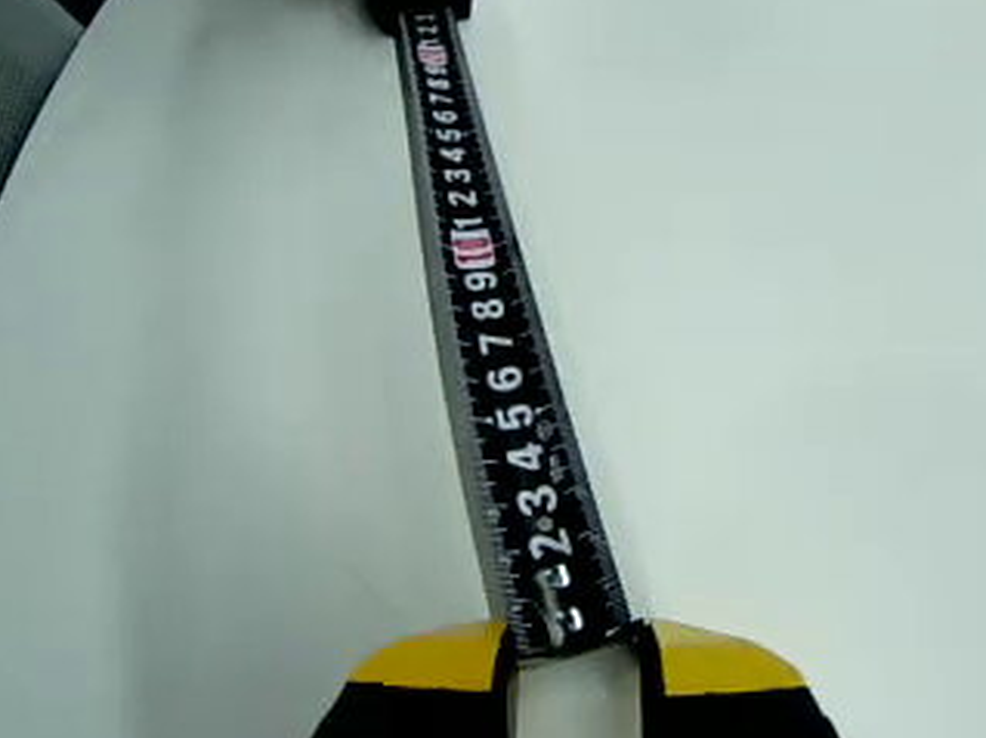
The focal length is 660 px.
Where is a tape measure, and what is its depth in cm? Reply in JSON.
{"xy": [527, 489], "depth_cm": 13.4}
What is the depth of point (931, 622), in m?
0.121
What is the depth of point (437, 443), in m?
0.154
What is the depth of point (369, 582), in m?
0.136
